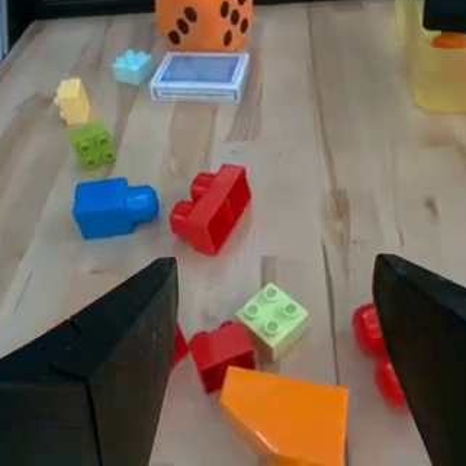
> Which half of the picture would contain the blue block at (113,206), left or right, after a flip that keeps the left and right edges where they are?
Left
> If the image is read out row by row starting from the top, is the card at (201,76) reached before the orange wedge block at (285,415)?
Yes
> Scanning the image from right to left, would you reach the card at (201,76) after or before the gripper?
After
> Project the centers of the card at (201,76) and the green block at (272,311) onto the image's horizontal axis. Which end of the resulting interval, left or right, comes from the card at (201,76)?
Left
> From the camera's spot, on which side of the blue block at (113,206) should I tell someone to look for the green block at (272,311), left or right?
Right
> If the arm carries something sideways from the orange die at (203,6) to the orange wedge block at (285,415), which direction does it move across the picture, left or right?
Right
